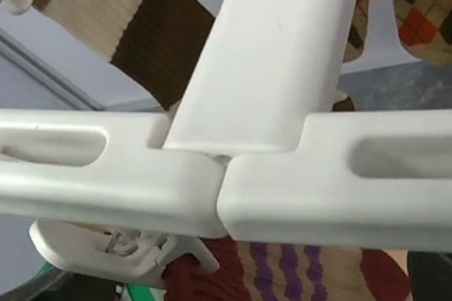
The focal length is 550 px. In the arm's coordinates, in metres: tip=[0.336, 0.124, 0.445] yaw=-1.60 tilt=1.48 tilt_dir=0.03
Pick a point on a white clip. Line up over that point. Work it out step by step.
White clip: pixel (97, 251)
Spot straight below the gripper: (262, 251)
Gap right in the image: about -0.015 m
Gap up in the image: about -0.015 m
Image right, in the arm's axes = (cos(yaw), sin(yaw)) = (cos(-1.60), sin(-1.60)) = (-0.029, -1.000)
Image up, in the arm's axes = (-sin(yaw), cos(yaw)) = (1.000, -0.029)
Move = gap right * image right + gap up * image up = -0.015 * (-0.029, -1.000) + (-0.015) * (1.000, -0.029) = (-0.015, 0.015) m
Target = tip + move = (0.336, 0.124) + (-0.015, 0.015) = (0.321, 0.139) m
Length of the move = sqrt((-0.015)^2 + 0.015^2) = 0.021 m
Lined up before moving (within 0.02 m)? 0.021 >= 0.02, so no
